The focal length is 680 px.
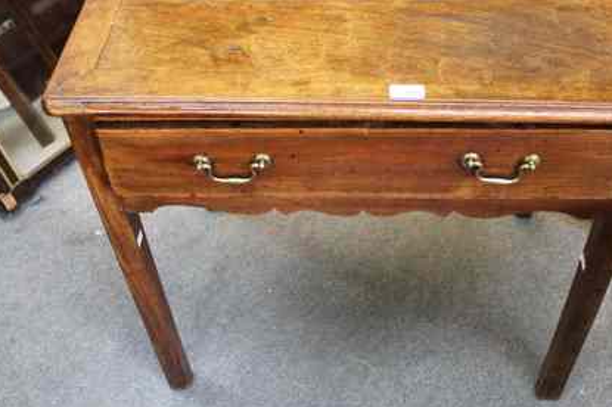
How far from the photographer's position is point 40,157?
173cm

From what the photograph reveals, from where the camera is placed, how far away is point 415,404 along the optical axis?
130 centimetres

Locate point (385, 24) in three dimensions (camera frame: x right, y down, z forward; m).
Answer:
(0.11, -0.24, 0.89)

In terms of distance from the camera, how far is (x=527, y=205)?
2.93ft

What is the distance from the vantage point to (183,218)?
164 cm

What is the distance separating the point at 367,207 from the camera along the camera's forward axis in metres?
0.93

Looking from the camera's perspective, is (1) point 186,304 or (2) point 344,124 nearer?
(2) point 344,124

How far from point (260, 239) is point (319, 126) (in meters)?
0.79

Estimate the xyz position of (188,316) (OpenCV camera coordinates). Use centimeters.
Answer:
(-25, 24, 147)

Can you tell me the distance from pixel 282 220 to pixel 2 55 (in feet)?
2.86

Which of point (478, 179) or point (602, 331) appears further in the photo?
point (602, 331)

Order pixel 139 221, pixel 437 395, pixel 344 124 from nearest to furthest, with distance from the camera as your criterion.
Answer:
pixel 344 124 → pixel 139 221 → pixel 437 395

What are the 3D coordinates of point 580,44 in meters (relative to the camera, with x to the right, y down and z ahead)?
(0.34, -0.20, 0.83)

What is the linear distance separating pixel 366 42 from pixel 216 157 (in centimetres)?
24

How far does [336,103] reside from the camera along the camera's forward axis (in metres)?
0.79

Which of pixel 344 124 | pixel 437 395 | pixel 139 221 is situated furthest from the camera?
pixel 437 395

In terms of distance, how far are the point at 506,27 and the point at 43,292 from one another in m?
1.15

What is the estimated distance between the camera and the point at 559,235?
1.52 meters

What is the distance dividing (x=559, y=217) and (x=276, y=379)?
75cm

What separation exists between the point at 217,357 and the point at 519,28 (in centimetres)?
88

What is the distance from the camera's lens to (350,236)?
5.16 ft

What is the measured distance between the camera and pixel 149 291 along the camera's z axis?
1107 mm

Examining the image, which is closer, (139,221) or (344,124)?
(344,124)
